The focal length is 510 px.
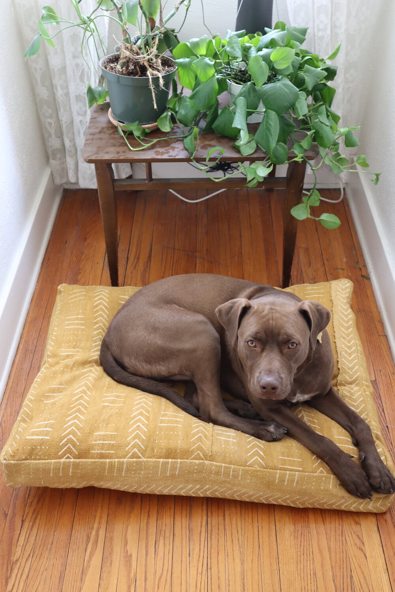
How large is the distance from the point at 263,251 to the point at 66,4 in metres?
1.52

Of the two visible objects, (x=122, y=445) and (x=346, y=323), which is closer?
(x=122, y=445)

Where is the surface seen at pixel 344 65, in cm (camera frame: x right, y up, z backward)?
(73, 114, -252)

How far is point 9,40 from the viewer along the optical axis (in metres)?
2.38

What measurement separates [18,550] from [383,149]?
2.36 metres

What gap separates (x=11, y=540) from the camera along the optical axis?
169 cm

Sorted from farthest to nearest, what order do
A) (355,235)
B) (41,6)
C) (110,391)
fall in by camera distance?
(355,235)
(41,6)
(110,391)

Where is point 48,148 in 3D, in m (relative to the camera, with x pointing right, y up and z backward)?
(-0.85, 0.84, -2.91)

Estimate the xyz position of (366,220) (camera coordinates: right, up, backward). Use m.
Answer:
(0.91, 0.41, -2.75)

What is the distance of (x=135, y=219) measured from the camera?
9.77 ft

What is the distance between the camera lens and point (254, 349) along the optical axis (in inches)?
66.4

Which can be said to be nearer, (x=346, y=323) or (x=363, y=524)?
(x=363, y=524)

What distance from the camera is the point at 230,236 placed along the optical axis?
2.87 m

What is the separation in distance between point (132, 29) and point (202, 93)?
95 centimetres

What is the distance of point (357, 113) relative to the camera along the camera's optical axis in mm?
2828

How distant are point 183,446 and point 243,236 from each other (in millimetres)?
1449

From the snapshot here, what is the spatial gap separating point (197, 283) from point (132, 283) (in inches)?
25.3

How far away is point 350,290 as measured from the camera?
2.33 meters

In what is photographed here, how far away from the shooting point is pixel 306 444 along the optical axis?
175cm

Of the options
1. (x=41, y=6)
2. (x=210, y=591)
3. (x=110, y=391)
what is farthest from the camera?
(x=41, y=6)

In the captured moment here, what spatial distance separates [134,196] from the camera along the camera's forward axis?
10.3 ft

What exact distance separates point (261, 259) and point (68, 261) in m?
1.03

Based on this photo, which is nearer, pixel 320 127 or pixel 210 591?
pixel 210 591
